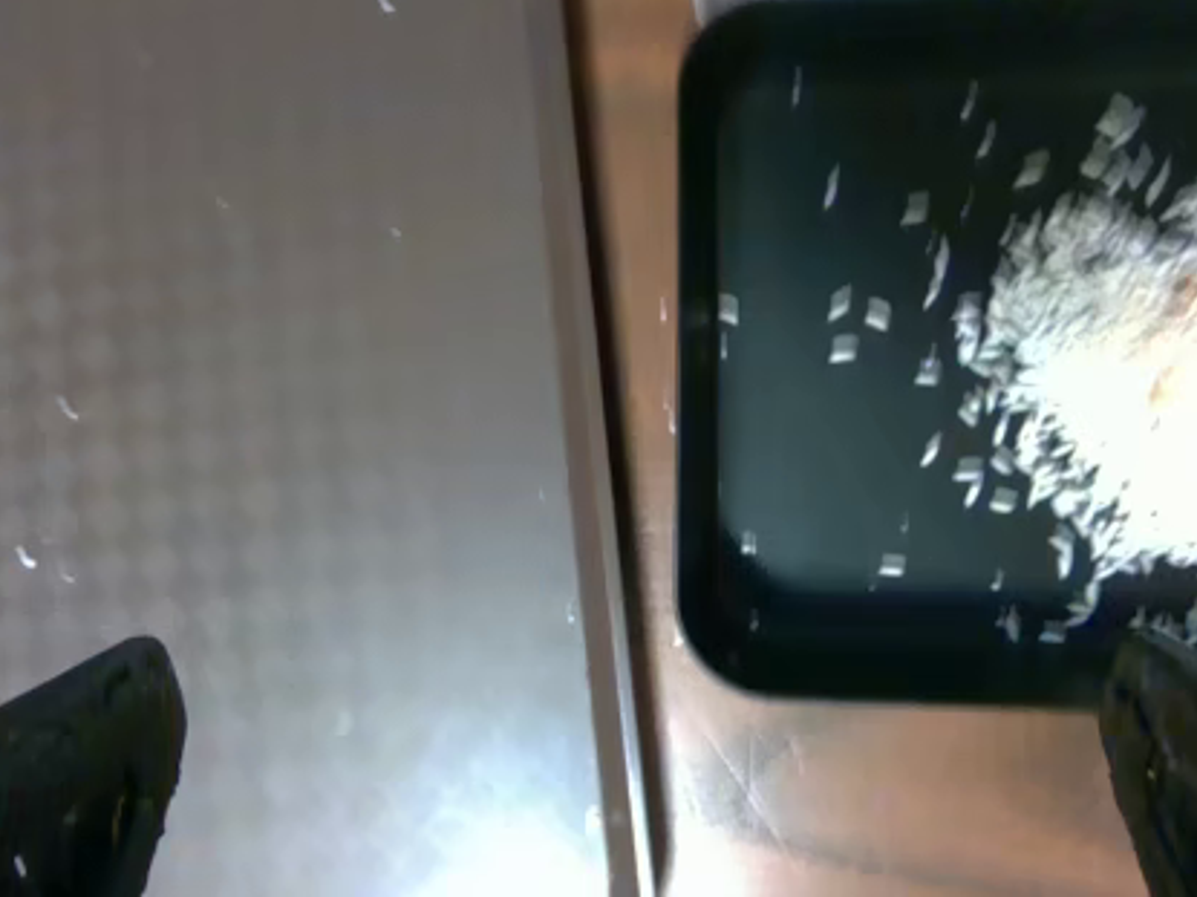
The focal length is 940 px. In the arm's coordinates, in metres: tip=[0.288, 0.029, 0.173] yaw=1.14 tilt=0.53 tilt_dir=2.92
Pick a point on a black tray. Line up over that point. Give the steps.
Black tray: at (826, 79)
Where the gripper would land: (698, 547)
Offset right in the picture ≈ 0.039 m
Offset up in the picture ≈ 0.140 m
Picture right, in the arm's axes = (cos(yaw), sin(yaw)) = (cos(1.14), sin(1.14)) = (0.418, 0.909)
Picture up, in the arm's axes = (-sin(yaw), cos(yaw)) = (-0.909, 0.418)
Move = offset right × picture right + offset up × picture up = 0.039 × (0.418, 0.909) + 0.140 × (-0.909, 0.418) = (-0.111, 0.094) m
Goal = tip + move = (0.288, 0.029) + (-0.111, 0.094) = (0.177, 0.123) m
Distance to move = √((-0.111)² + 0.094²) = 0.145 m
Lined up already (within 0.02 m)? 0.145 ≥ 0.02, so no
